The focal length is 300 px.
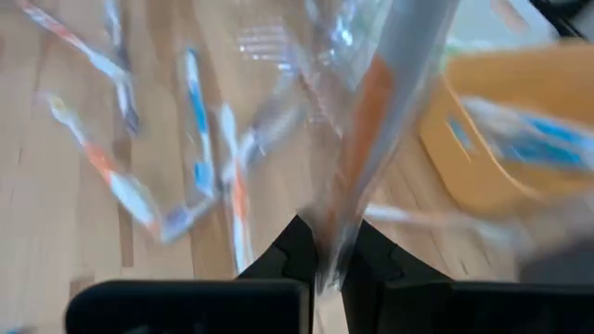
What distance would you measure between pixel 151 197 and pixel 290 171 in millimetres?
124

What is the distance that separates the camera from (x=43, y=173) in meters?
0.256

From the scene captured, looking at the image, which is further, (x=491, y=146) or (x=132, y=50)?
(x=132, y=50)

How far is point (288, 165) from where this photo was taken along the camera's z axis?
0.951 ft

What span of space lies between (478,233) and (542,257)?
0.207ft

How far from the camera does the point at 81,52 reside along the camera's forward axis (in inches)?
12.63

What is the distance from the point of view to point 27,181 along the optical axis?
25.2 centimetres

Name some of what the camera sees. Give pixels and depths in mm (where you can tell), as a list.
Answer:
- wrapper (327,243)
- orange handle (371,111): 63 mm

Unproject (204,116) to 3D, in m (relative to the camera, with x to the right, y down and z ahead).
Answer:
(-0.092, -0.052, 0.300)

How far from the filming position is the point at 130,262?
23.4cm

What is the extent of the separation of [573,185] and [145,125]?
40.9 centimetres

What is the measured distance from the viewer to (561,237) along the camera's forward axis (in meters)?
0.289

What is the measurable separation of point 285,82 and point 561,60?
292 millimetres

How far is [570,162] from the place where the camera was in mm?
272

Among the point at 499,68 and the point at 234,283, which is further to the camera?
the point at 499,68

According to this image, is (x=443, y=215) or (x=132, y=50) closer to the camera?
(x=443, y=215)

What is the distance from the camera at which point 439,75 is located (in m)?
0.270

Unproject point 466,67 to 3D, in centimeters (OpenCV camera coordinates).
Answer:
(16.0, -9.5, 28.1)
